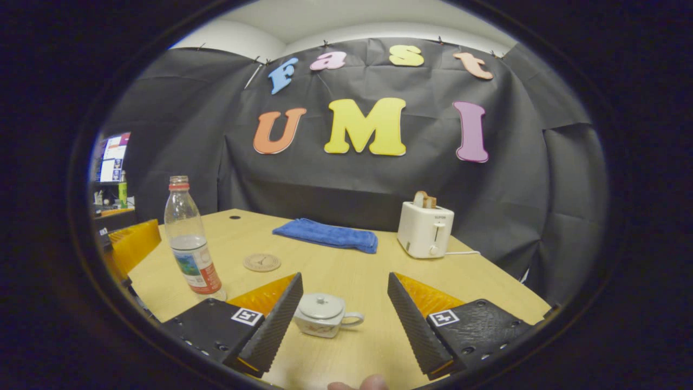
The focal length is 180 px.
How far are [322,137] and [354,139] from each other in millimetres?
156

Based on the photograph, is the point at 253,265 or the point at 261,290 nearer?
the point at 261,290

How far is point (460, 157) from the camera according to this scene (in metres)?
0.56

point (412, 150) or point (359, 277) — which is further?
point (412, 150)

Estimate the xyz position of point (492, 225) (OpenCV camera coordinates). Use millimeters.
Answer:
(623, 123, 543)

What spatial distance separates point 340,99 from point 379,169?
44.6 cm

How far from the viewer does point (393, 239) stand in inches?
25.11

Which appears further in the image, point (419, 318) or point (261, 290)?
point (261, 290)

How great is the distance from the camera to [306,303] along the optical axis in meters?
0.17

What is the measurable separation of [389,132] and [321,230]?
52.5 cm

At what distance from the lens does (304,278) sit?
32.7 cm

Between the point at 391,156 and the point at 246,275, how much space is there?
67.3 centimetres

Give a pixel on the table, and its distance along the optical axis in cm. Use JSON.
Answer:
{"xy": [379, 281], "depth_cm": 33.4}

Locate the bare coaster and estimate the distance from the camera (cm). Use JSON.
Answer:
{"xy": [262, 262], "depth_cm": 35.3}

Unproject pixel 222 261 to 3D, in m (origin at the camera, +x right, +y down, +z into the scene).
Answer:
(-0.308, 0.171, 0.314)

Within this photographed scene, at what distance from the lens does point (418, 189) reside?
649mm

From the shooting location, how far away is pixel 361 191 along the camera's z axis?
71.6cm

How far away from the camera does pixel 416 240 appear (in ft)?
1.49

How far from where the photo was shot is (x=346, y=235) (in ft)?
1.93
